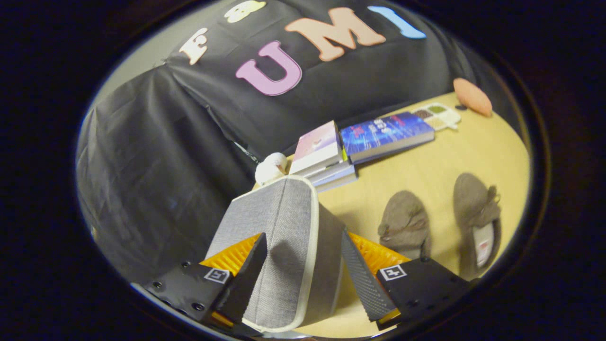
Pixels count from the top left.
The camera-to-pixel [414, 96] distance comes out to 52.1 centimetres.
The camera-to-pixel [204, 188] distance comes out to 70.5 centimetres.
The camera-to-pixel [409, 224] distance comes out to 17.6 centimetres.
